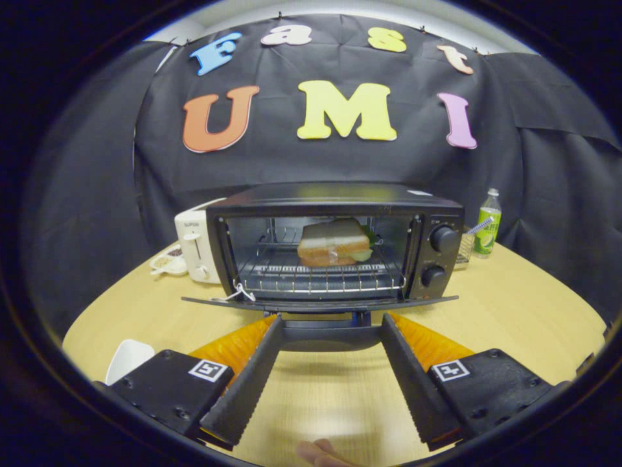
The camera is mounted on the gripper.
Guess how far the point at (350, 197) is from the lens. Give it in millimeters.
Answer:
About 227 mm from the camera.
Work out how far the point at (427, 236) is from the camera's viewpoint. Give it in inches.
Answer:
The point at (427, 236) sits about 8.4 in away.
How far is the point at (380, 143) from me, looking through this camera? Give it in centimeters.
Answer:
Close to 63.0 cm.
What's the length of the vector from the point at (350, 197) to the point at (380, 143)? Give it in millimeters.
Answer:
I get 537 mm.
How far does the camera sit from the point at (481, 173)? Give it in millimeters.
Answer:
630 mm from the camera.
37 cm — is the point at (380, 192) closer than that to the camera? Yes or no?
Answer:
yes
